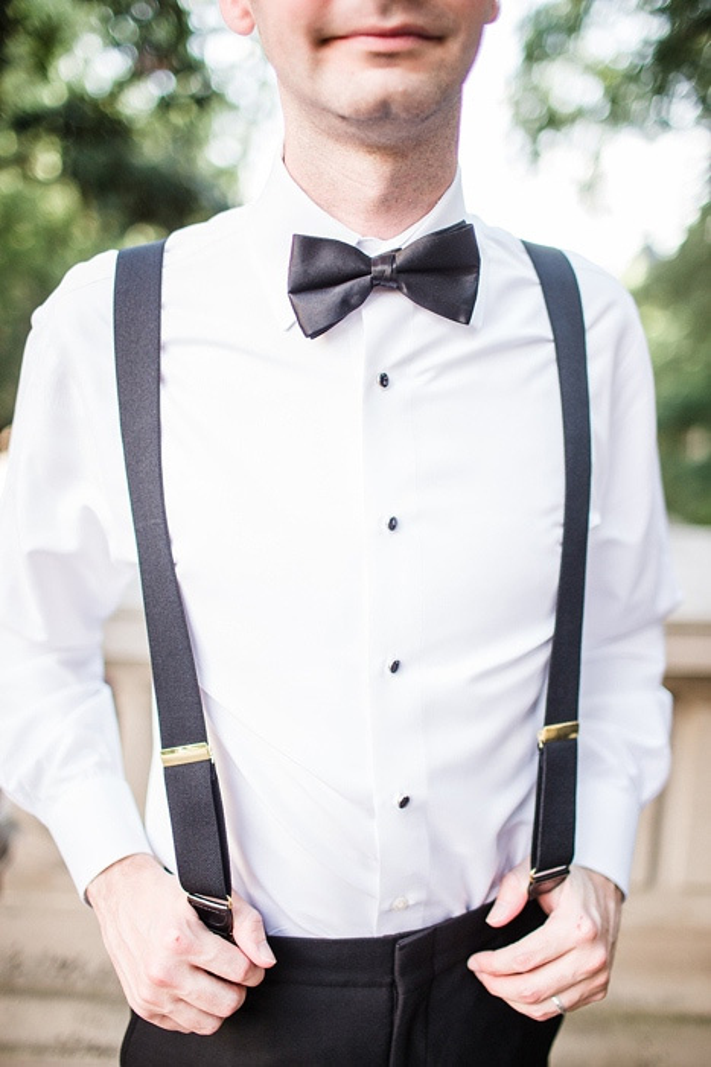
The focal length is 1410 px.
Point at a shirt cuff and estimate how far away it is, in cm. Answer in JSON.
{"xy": [95, 827], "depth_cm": 90.6}
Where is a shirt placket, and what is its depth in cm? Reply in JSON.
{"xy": [395, 617], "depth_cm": 88.3}
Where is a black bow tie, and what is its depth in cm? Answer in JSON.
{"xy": [399, 270], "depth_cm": 89.3}
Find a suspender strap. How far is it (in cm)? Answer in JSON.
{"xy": [163, 595], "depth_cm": 87.4}
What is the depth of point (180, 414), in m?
0.91
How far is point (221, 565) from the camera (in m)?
0.89
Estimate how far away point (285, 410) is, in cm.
88.9
